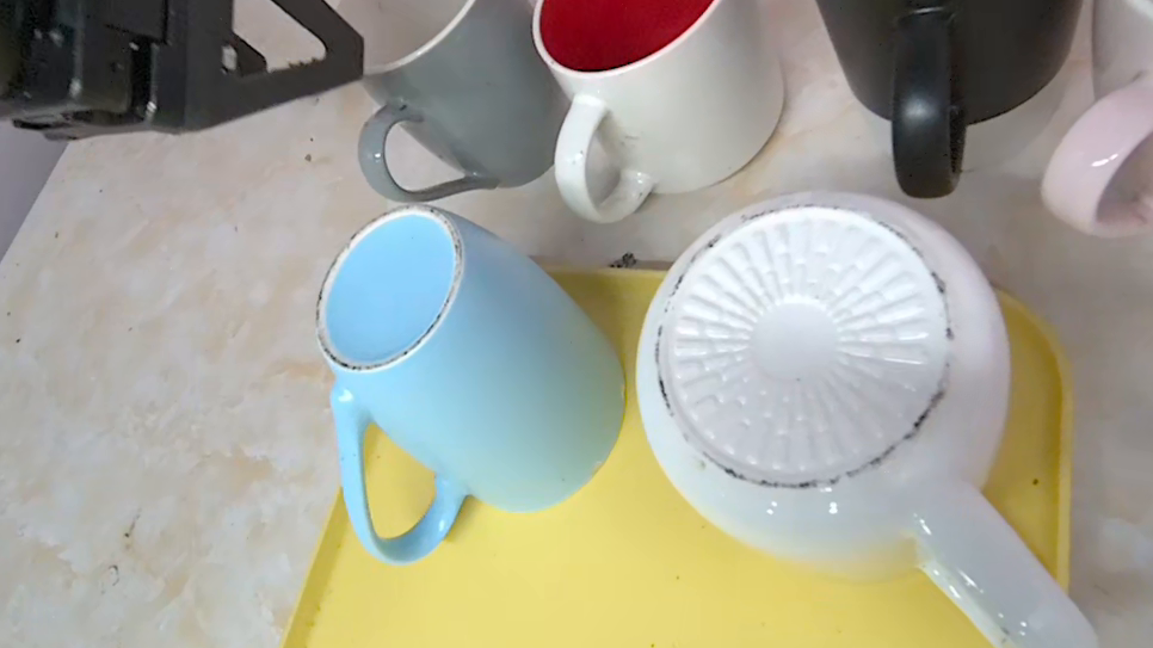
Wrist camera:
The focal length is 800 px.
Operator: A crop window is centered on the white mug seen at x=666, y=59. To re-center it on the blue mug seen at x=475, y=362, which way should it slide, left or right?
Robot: left
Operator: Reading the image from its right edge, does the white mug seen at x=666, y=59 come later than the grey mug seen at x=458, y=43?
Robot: no
